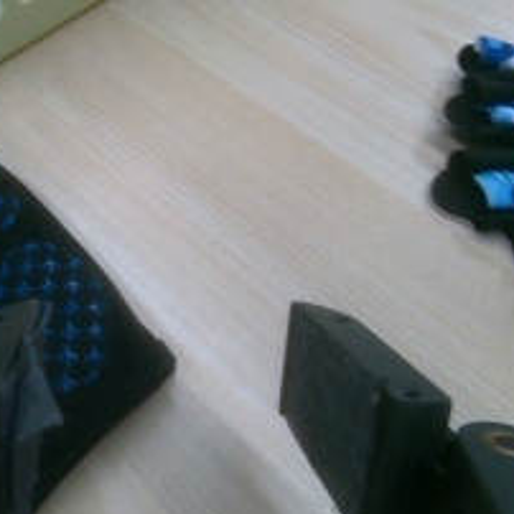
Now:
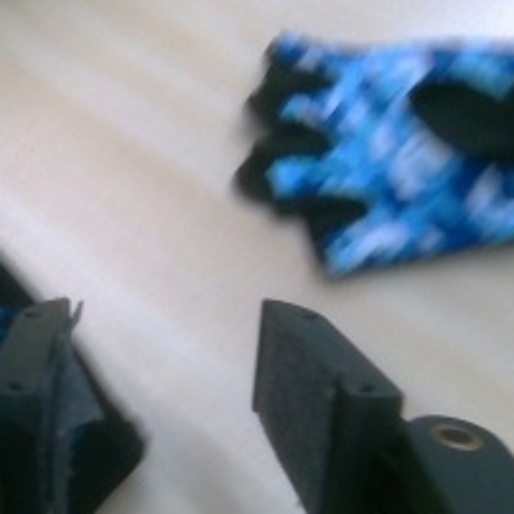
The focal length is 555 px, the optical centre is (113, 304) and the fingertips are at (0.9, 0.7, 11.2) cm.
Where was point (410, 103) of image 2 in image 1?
out of view
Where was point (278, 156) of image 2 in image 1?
[482, 166]
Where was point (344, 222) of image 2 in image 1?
out of view
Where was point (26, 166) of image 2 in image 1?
[202, 163]
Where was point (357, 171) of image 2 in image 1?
out of view
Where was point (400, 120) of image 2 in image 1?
out of view
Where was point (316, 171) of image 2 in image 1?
out of view
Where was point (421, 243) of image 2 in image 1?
out of view
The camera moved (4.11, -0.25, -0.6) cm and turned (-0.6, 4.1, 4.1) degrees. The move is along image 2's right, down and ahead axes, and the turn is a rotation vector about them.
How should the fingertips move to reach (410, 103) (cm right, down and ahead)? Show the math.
Match in image 1: out of view, so can't triangulate
Depth by eye ≈ 17.7 cm
Right of the camera ≈ 9.6 cm
Down from the camera ≈ -6.5 cm
Offset = (right, down, depth) − fingertips = (9.6, -6.5, 17.7) − (0.9, 0.7, 11.2) = (8.7, -7.2, 6.5) cm
Would closing now pinch that exact spot? no
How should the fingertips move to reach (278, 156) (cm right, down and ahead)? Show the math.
Match in image 1: (482, 166)
Lens distortion: small
Corrected for the turn = (482, 166) rotated by (0.6, -4.1, -4.1) degrees = (418, 142)
Shift in x = 418 − 278 = 140 px
Pixels from centre = 418 − 113 = 305 px
Depth = (focal length × move right − pixels from centre × move ahead) ÷ shift = (555 × 4.11 − 305 × (-0.6)) ÷ 140 = (2281.05 − (-183)) ÷ 140 = 2464.05 ÷ 140 = 17.6 cm
Right of the camera = (x − centre x) × depth ÷ focal length = (278 − 113) × 17.6 ÷ 555 = 5.2 cm
Down from the camera = (y − centre y) × depth ÷ focal length = (156 − 304) × 17.6 ÷ 555 = -4.7 cm
Offset = (right, down, depth) − fingertips = (5.2, -4.7, 17.6) − (0.9, 0.7, 11.2) = (4.3, -5.4, 6.4) cm
Would closing now pinch that exact spot? no
